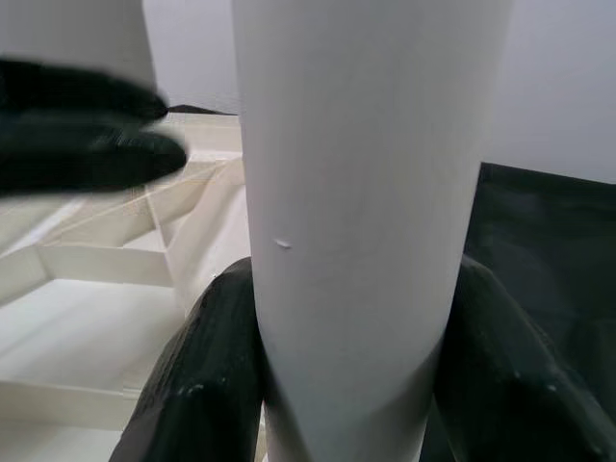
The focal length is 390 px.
Estimate the distance from the camera to the smooth white leg at [366, 192]. In mm, please.
52
Estimate the distance from the camera to the spot at pixel [297, 217]. In mm, please.
55
Estimate the distance from the camera to the spot at pixel [465, 344]. In mm, please.
62
Estimate the distance from the camera to the spot at pixel [271, 398]. In mm, please.
70
Estimate the distance from the camera to the spot at pixel [578, 335]. In mm, please.
267
Estimate the distance from the camera to the spot at pixel [329, 396]. In mm, please.
63
